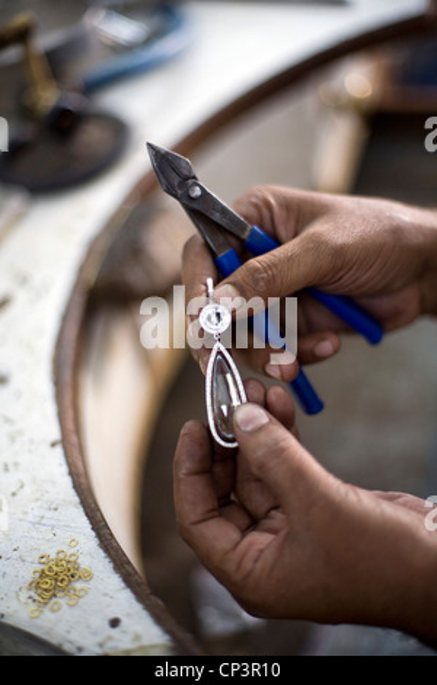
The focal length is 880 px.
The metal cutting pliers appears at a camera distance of 40.5 cm.
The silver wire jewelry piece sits 38.8 cm from the camera.
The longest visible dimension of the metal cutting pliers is 13.3 cm.
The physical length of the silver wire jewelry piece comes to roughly 7.3 cm.
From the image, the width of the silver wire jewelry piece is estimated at 1.4 cm.
